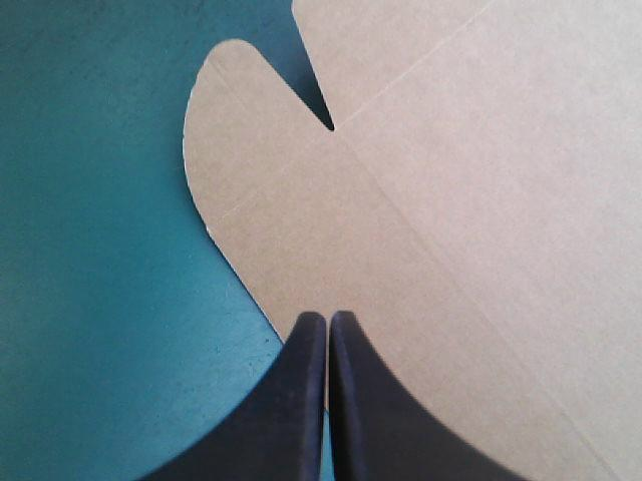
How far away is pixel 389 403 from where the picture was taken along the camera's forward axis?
3.12 inches

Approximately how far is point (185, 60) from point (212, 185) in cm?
11.0

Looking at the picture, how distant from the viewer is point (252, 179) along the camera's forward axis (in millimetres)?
331

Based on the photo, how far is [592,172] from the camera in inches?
12.44

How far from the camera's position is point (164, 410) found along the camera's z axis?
275 mm

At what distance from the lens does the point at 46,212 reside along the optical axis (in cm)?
31.6

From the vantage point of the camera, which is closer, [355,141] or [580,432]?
[580,432]

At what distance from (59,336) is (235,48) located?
229mm

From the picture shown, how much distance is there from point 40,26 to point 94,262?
19.9 centimetres

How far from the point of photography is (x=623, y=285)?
29.9 centimetres

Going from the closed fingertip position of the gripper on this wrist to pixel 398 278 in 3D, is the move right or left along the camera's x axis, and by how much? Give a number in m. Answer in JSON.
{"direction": "right", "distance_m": 0.048}

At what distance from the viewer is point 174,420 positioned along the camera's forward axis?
273 millimetres

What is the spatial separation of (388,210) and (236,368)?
135mm

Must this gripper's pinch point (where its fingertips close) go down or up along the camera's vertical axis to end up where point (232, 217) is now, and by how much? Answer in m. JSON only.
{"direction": "up", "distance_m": 0.032}

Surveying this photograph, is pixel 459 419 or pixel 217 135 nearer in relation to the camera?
pixel 459 419

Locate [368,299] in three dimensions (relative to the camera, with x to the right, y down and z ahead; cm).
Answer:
(3.0, 5.0, 30.2)

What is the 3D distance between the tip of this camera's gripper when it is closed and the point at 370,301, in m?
0.183

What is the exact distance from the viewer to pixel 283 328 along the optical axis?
0.963ft

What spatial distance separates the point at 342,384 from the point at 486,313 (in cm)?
23.5

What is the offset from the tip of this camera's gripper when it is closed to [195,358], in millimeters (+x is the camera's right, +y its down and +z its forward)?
(-73, 49, 164)

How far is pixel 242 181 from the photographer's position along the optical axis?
1.083 ft

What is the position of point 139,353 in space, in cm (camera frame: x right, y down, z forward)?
(-10.3, 7.8, 28.5)

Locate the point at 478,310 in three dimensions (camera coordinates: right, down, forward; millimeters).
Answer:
(96, 56, 301)

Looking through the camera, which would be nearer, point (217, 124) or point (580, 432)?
point (580, 432)
